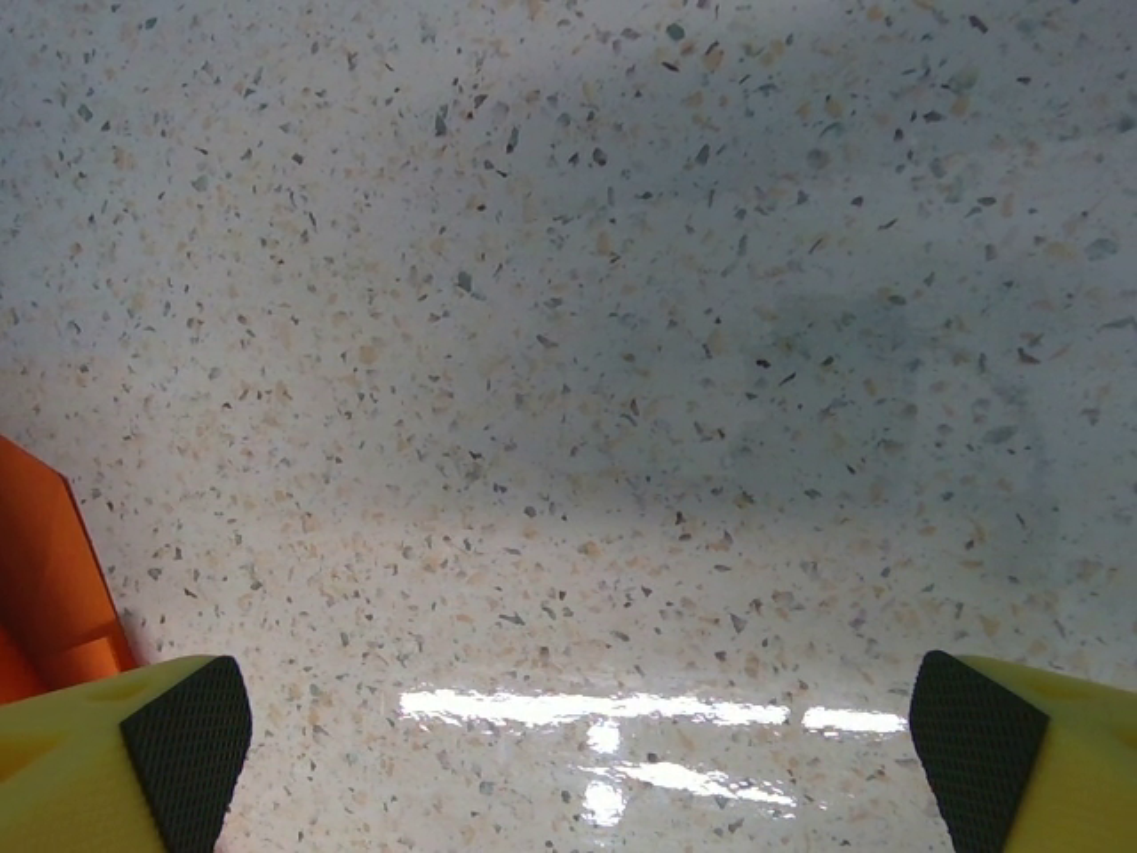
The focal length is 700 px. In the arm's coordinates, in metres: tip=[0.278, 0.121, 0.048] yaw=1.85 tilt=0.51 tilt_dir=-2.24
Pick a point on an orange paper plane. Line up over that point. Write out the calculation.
Orange paper plane: pixel (45, 578)
Spot straight below the gripper: (648, 605)
Offset right in the picture ≈ -0.161 m
Offset up in the picture ≈ -0.006 m, after correcting for the viewing angle (in raw pixels, the point is above the landing spot)
Picture right, in the arm's axes = (cos(yaw), sin(yaw)) = (cos(1.85), sin(1.85)) = (-0.276, 0.961)
Picture up, in the arm's axes = (-sin(yaw), cos(yaw)) = (-0.961, -0.276)
Move = offset right · picture right + offset up · picture up = -0.161 · (-0.276, 0.961) + (-0.006) · (-0.961, -0.276) = (0.050, -0.153) m
Target = tip + move = (0.278, 0.121) + (0.050, -0.153) = (0.328, -0.032) m
Distance to move = √(0.050² + (-0.153)²) = 0.161 m
Lined up to begin with (within 0.02 m)? 0.161 ≥ 0.02, so no
